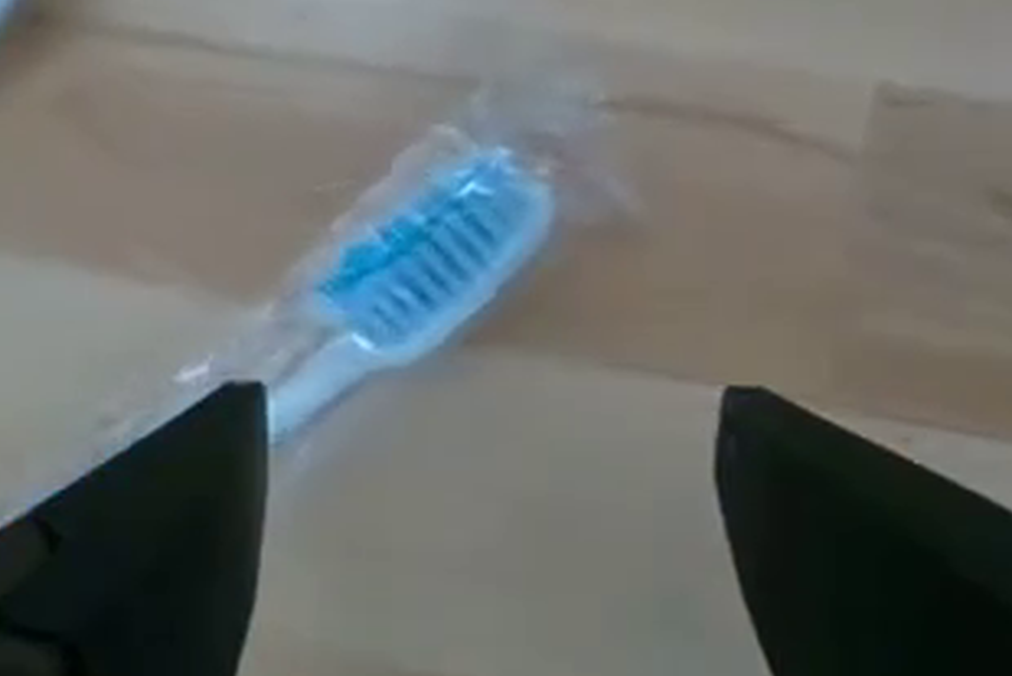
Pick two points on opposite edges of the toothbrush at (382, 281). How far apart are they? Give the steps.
Real span ≈ 1.7 cm
Edges: (353, 246), (435, 344)
Span in the image = √((435 − 353)² + (344 − 246)²) = 128 px
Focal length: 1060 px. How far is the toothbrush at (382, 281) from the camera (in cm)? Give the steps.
Depth = focal length × real span ÷ span in the image = 1060 × 1.7 ÷ 128 = 14.1 cm
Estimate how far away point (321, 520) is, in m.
0.141
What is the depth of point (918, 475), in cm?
8.1
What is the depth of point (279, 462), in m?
0.142
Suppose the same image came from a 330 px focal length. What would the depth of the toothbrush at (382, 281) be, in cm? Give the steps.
Depth = focal length × real span ÷ span in the image = 330 × 1.7 ÷ 128 = 4.4 cm
